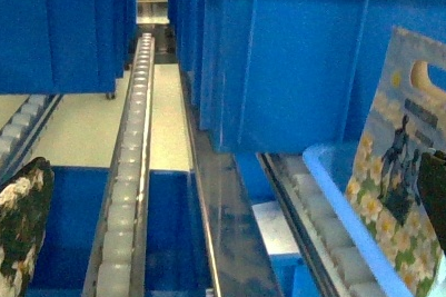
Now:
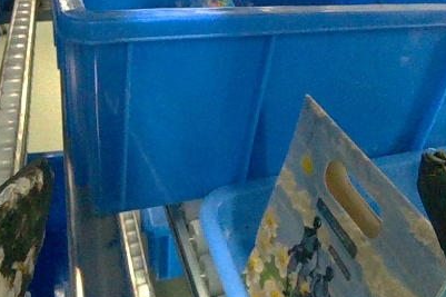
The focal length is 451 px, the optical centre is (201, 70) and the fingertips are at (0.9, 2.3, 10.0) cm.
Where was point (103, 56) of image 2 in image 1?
[236, 1]
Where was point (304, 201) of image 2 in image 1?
[394, 110]
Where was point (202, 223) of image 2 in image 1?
[308, 164]
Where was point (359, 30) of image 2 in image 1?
[444, 0]
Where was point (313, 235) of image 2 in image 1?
[402, 132]
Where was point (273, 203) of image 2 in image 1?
[368, 126]
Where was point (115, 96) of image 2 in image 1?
[241, 35]
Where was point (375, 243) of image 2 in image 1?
out of view
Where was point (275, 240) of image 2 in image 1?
[370, 156]
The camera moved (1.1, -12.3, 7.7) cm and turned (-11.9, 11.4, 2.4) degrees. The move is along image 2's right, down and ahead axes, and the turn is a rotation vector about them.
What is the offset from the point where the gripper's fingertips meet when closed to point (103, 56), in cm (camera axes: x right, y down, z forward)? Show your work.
In image 1: (236, 1)
Lens distortion: small
With the camera's turn undone = (236, 1) rotated by (11.9, -11.4, -2.4) degrees = (140, -100)
Parallax in y = -100 - 56 = -156 px
Pixels from centre = -100 - 70 = -170 px
Depth = (focal length * move down - pixels from centre * move ahead) / parallax = (451 * (-12.3) - (-170) * 7.7) / (-156) = (-5547.3 - (-1309)) / (-156) = -4238.3 / (-156) = 27.2 cm
Right of the camera = (x - centre x) * depth / focal length = (103 - 201) * 27.2 / 451 = -5.9 cm
Down from the camera = (y - centre y) * depth / focal length = (56 - 70) * 27.2 / 451 = -0.8 cm
Offset = (right, down, depth) - fingertips = (-5.9, -0.8, 27.2) - (0.9, 2.3, 10.0) = (-6.8, -3.1, 17.2) cm
If I closed now, would that point be between the fingertips? no
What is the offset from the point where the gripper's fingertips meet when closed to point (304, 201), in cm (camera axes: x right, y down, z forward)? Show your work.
In image 1: (394, 110)
Lens distortion: small
With the camera's turn undone = (394, 110) rotated by (11.9, -11.4, -2.4) degrees = (295, 10)
Parallax in y = 10 - 201 = -191 px
Pixels from centre = 10 - 70 = -60 px
Depth = (focal length * move down - pixels from centre * move ahead) / parallax = (451 * (-12.3) - (-60) * 7.7) / (-191) = (-5547.3 - (-462)) / (-191) = -5085.3 / (-191) = 26.6 cm
Right of the camera = (x - centre x) * depth / focal length = (304 - 201) * 26.6 / 451 = 6.1 cm
Down from the camera = (y - centre y) * depth / focal length = (201 - 70) * 26.6 / 451 = 7.7 cm
Offset = (right, down, depth) - fingertips = (6.1, 7.7, 26.6) - (0.9, 2.3, 10.0) = (5.2, 5.4, 16.6) cm
If I closed now, would that point be between the fingertips? no
